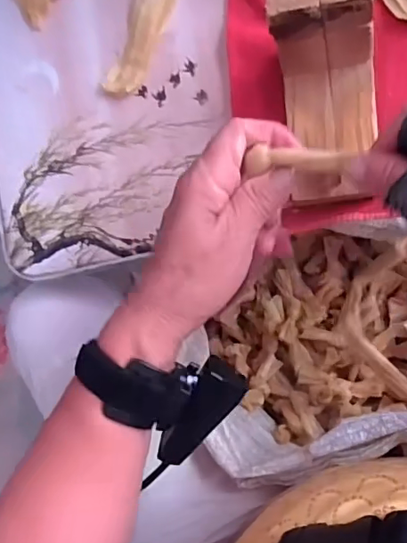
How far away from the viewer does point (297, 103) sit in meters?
0.366

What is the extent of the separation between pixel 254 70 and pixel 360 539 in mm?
317

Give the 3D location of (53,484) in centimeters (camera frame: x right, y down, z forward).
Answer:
(-7.8, 11.4, 27.5)

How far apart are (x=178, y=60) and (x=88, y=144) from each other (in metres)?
0.093

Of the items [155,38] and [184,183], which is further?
[155,38]

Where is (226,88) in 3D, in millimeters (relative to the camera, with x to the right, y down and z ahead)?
(21, -130, 401)

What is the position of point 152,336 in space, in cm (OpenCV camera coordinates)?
(-2.6, 3.7, 28.6)

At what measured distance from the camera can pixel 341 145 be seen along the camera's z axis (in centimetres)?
35.0

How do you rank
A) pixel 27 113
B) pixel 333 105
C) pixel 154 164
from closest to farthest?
1. pixel 333 105
2. pixel 154 164
3. pixel 27 113

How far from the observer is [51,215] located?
0.439 meters

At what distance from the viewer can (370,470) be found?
29.4 cm

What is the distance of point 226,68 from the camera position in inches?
15.83

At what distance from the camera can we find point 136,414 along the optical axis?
0.948ft

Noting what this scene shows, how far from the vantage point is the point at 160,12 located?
0.425 meters

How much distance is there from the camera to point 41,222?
44.0 centimetres

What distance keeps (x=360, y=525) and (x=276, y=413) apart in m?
0.240

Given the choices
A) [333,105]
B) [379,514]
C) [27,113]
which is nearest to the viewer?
[379,514]

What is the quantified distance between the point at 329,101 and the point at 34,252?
0.252m

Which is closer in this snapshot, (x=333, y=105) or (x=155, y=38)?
(x=333, y=105)

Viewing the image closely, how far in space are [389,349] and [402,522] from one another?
234 millimetres

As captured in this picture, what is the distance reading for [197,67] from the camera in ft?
1.358

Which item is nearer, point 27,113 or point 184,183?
point 184,183

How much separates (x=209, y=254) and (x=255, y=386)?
24.8 centimetres
